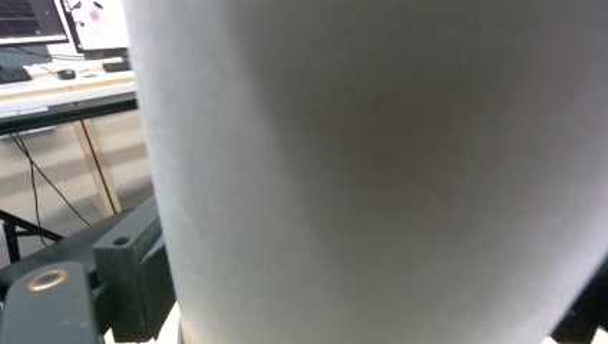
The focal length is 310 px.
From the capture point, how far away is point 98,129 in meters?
1.324

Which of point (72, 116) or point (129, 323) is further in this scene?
point (72, 116)

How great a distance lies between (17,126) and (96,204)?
0.672 meters

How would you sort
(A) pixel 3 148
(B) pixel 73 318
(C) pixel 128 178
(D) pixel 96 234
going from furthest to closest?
(C) pixel 128 178 → (A) pixel 3 148 → (D) pixel 96 234 → (B) pixel 73 318

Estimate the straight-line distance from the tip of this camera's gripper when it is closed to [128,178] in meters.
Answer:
1.621

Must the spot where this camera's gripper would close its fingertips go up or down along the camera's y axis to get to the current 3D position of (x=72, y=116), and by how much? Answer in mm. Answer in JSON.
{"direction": "up", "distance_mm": 172}

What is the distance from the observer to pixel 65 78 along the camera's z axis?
122.9 centimetres

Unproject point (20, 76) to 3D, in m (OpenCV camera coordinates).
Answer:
(-1.138, -0.384, 1.241)

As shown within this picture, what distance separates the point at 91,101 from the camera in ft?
3.914

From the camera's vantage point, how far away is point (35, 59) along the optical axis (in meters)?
1.396

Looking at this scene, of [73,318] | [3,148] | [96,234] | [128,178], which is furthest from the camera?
[128,178]

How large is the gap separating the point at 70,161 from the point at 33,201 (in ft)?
0.650

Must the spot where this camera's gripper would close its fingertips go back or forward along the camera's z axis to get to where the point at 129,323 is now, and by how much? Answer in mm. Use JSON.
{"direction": "back", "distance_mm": 38}

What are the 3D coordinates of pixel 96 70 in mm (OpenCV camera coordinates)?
(-909, -444, 1352)

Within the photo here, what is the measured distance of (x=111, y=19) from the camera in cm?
141.5

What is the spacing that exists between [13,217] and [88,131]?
588 millimetres

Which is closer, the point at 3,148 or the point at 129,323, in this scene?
the point at 129,323

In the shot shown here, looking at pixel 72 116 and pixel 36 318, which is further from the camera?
pixel 72 116

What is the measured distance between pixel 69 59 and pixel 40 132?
1.573ft

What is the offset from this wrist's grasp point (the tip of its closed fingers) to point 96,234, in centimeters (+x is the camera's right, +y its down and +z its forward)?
(-60.8, 17.2, 77.7)

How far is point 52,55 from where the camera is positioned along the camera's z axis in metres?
1.423

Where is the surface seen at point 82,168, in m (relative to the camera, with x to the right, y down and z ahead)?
(-0.953, -0.017, 1.326)

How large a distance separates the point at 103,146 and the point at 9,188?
34.8 cm

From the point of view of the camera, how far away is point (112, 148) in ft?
4.573

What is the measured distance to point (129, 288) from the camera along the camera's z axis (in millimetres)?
73

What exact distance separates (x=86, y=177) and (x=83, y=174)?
0.017 m

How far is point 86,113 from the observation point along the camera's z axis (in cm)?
93.7
